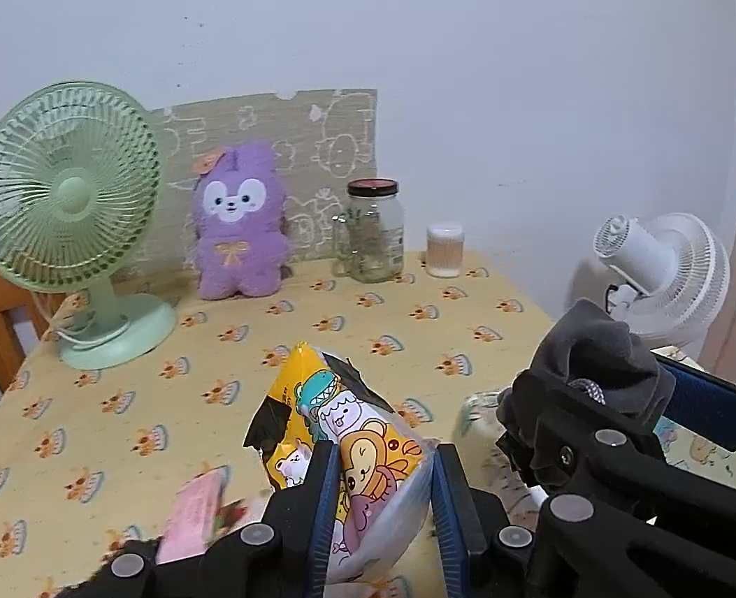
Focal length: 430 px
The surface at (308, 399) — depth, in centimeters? 13.2 cm or so.
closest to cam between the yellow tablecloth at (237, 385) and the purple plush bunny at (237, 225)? The yellow tablecloth, by the look of it.
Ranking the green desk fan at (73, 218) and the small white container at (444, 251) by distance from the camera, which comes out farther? My answer is the small white container.
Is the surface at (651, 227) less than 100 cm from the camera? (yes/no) yes
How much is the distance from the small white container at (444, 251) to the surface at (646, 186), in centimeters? Roughly 57.6 cm in a straight line.
